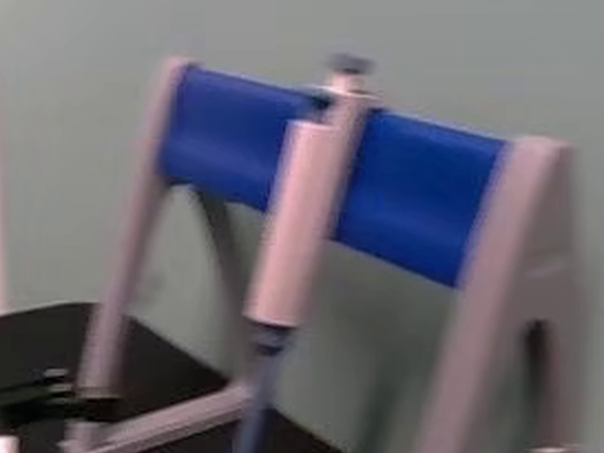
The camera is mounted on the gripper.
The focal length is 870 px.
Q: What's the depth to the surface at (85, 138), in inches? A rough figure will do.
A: 35 in.
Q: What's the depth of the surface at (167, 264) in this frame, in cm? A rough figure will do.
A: 81 cm.
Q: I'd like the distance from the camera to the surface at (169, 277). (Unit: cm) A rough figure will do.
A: 81 cm.
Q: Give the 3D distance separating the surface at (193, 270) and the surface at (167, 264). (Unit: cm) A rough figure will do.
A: 4 cm.
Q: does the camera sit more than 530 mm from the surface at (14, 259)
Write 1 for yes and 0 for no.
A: 1
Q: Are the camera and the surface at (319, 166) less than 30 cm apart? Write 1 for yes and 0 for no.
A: 0
